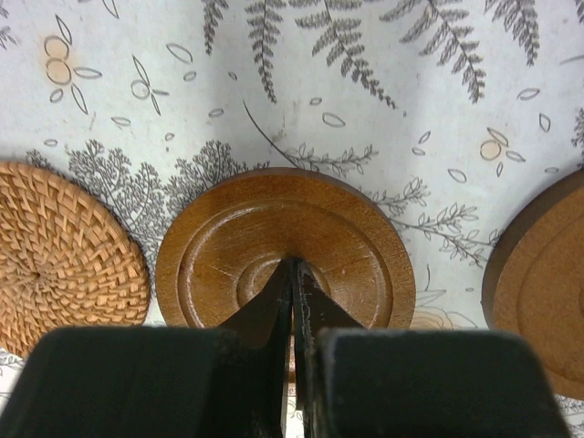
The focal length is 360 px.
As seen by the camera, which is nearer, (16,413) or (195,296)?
(16,413)

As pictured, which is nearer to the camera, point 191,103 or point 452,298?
point 191,103

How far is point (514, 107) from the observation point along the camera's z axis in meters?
0.123

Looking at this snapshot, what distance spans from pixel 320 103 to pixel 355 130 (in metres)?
0.016

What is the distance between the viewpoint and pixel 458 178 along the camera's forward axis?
135 millimetres

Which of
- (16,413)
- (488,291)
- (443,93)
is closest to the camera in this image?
(16,413)

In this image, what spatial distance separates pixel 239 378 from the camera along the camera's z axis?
0.039 m

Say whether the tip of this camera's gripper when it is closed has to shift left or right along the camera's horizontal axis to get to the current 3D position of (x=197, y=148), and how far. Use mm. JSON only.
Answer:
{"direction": "left", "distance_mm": 37}

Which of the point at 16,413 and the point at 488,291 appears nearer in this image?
the point at 16,413

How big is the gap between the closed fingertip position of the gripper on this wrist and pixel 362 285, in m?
0.029

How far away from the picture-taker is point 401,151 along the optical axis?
0.435 ft

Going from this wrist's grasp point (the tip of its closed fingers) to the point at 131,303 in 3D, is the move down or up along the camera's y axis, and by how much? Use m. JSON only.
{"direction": "down", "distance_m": 0.019}

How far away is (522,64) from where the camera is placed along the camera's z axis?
118 mm

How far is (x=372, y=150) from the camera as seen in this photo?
0.133 metres

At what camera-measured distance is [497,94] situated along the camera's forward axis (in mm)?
122

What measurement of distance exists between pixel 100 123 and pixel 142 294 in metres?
0.075

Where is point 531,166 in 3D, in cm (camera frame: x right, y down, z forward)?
(8.7, -2.1, 13.1)

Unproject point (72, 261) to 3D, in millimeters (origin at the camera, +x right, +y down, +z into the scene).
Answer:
(-99, 17, 158)

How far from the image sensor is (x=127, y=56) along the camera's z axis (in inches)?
5.04

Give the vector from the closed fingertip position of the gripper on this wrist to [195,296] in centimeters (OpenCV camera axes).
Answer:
(-4.2, 1.3, 0.5)

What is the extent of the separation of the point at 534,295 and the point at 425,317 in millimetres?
43

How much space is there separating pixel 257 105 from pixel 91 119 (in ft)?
0.217

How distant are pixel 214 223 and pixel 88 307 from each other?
0.083m

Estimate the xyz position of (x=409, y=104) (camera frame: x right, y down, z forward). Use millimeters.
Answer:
(40, -42, 126)

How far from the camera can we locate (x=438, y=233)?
0.144 metres

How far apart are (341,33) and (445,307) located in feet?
0.391

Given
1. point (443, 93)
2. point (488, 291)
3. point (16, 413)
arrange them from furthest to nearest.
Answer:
point (488, 291) → point (443, 93) → point (16, 413)
